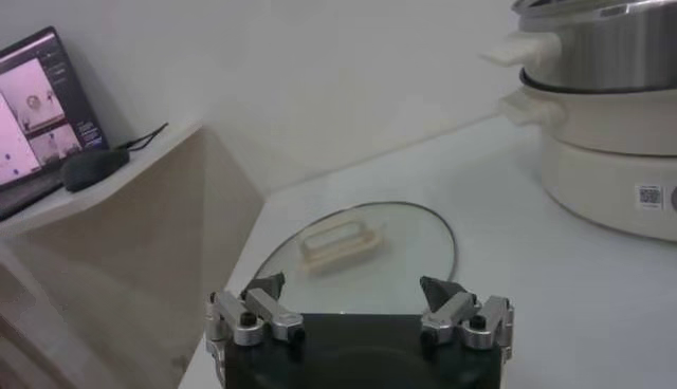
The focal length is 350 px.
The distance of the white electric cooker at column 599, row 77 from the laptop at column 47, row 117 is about 87.6 centimeters.
